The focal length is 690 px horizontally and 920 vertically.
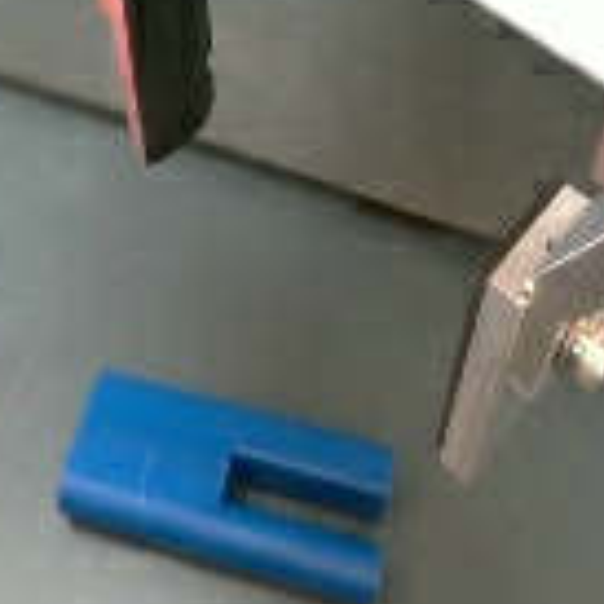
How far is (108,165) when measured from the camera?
300 millimetres

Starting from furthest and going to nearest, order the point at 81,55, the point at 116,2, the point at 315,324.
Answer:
the point at 81,55 → the point at 315,324 → the point at 116,2

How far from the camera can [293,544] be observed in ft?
0.656

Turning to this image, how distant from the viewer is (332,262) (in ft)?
0.907

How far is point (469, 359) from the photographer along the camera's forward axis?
124mm

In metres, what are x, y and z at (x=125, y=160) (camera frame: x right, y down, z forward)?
(-0.077, -0.045, 0.301)

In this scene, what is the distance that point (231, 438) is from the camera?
0.216 m

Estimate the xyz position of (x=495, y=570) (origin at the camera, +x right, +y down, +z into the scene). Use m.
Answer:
(0.061, 0.064, 0.213)

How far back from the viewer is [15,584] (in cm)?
20.4

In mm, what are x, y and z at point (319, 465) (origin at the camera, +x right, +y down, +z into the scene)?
(5, 38, 213)

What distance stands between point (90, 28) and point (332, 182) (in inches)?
4.69

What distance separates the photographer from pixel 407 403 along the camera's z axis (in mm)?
244

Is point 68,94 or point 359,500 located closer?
point 359,500

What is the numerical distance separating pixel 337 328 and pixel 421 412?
4.0 centimetres

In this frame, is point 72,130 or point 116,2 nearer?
point 116,2

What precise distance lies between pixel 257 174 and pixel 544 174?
115 millimetres

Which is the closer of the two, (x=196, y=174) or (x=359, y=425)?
(x=359, y=425)

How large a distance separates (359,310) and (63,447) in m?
0.114

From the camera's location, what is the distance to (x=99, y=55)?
30.6 cm

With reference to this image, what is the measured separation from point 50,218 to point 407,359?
0.497 ft

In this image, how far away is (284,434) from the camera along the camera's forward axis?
0.218 metres

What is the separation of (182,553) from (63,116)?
0.575 feet

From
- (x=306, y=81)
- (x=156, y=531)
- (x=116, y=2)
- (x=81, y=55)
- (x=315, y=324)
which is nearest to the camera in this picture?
(x=116, y=2)
